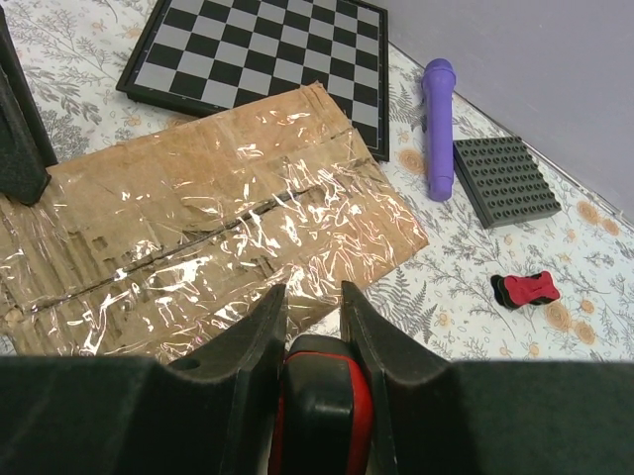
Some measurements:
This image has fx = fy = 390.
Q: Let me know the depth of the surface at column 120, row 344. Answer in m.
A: ~0.129 meters
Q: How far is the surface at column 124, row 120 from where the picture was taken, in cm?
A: ~42.0 centimeters
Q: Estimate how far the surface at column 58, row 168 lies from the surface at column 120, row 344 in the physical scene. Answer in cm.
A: ~7.3 centimeters
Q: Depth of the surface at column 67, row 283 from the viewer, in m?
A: ~0.132 meters
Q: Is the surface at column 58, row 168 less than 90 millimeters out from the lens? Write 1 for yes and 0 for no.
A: 0
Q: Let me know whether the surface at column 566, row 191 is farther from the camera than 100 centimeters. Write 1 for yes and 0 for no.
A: 0
